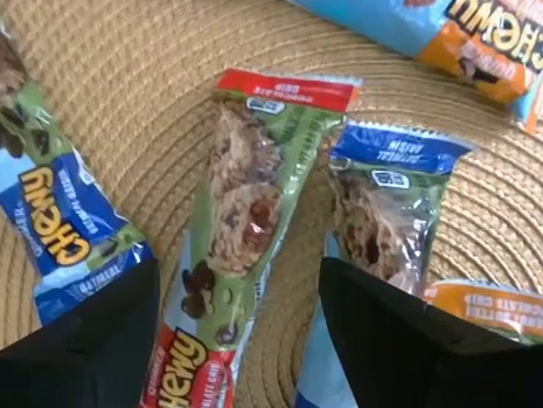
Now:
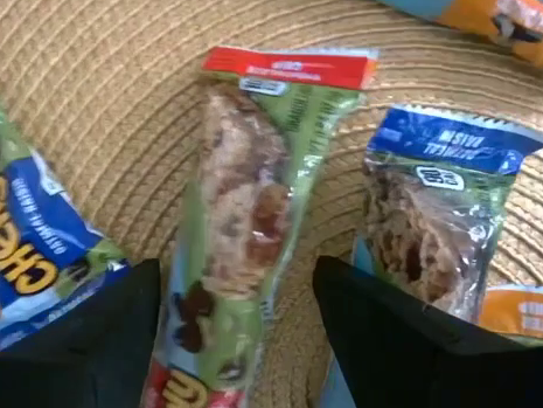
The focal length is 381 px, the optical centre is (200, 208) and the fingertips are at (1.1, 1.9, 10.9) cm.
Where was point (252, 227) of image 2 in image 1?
[249, 219]
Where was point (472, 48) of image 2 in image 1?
[444, 81]
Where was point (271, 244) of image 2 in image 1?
[263, 234]
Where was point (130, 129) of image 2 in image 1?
[154, 133]
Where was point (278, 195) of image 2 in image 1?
[271, 195]
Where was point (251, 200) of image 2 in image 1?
[249, 197]
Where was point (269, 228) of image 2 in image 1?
[262, 221]
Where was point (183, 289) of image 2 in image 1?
[191, 267]
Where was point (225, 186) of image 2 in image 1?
[230, 185]
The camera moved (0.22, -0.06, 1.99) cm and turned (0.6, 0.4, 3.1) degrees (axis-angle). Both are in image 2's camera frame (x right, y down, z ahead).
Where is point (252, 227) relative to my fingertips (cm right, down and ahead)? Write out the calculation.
In image 1: (249, 219)
Lens distortion: small
Corrected for the turn = (249, 219) rotated by (-0.6, -0.4, -3.1) degrees = (247, 220)
Parallax in y = 220 - 227 = -7 px, too small to triangulate
Depth ≈ 9.0 cm
Right of the camera = (x - centre x) × depth / focal length = (252 - 200) × 9.0 / 381 = 1.2 cm
Down from the camera = (y - centre y) × depth / focal length = (227 - 208) × 9.0 / 381 = 0.4 cm
From the fingertips = (right, down, depth) - fingertips = (1.2, 0.4, 9.0) - (1.1, 1.9, 10.9) = (0.1, -1.5, -1.9) cm
Between the fingers? no
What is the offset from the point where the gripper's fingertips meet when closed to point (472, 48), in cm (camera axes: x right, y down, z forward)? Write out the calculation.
In image 1: (444, 81)
Lens distortion: small
Corrected for the turn = (444, 81) rotated by (-0.6, -0.4, -3.1) degrees = (432, 73)
Parallax in x = 432 - 472 = -40 px
Pixels from centre = 432 - 200 = 232 px
Depth = (focal length × move right - pixels from centre × move ahead) / parallax = (381 × 0.22 - 232 × 1.99) / (-40) = (83.82 - 461.68) / (-40) = -377.86 / (-40) = 9.4 cm
Right of the camera = (x - centre x) × depth / focal length = (472 - 200) × 9.4 / 381 = 6.7 cm
Down from the camera = (y - centre y) × depth / focal length = (48 - 208) × 9.4 / 381 = -3.9 cm
From the fingertips = (right, down, depth) - fingertips = (6.7, -3.9, 9.4) - (1.1, 1.9, 10.9) = (5.6, -5.8, -1.5) cm
Between the fingers? no
